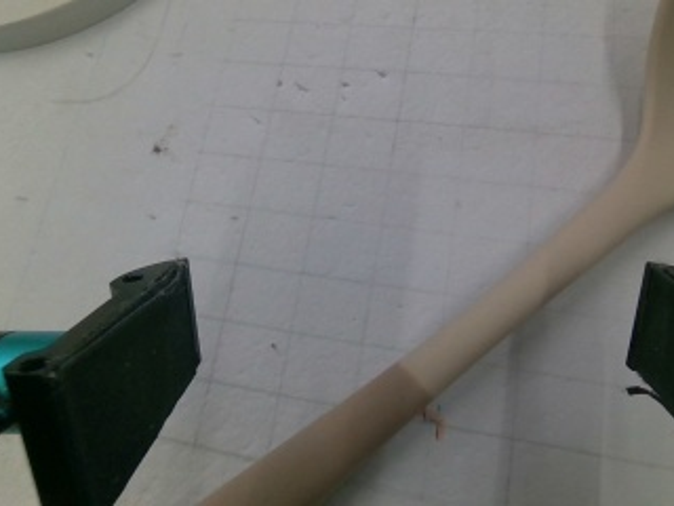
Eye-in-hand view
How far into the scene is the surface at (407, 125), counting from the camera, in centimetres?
16
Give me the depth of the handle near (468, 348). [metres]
0.14
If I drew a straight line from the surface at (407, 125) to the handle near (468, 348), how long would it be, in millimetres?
80
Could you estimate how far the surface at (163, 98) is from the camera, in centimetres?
18
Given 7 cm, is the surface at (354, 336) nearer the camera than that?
no
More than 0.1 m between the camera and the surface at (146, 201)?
yes
